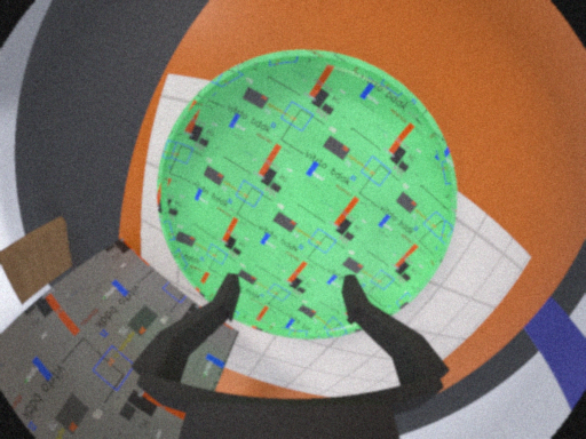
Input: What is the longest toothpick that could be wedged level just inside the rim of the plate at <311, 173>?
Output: Approx. 20.3 centimeters.
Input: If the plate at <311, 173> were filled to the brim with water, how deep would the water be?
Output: Approx. 1.3 centimeters.
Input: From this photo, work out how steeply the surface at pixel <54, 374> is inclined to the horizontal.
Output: Approx. 90°.
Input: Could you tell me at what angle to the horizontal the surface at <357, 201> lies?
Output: Approx. 0°.
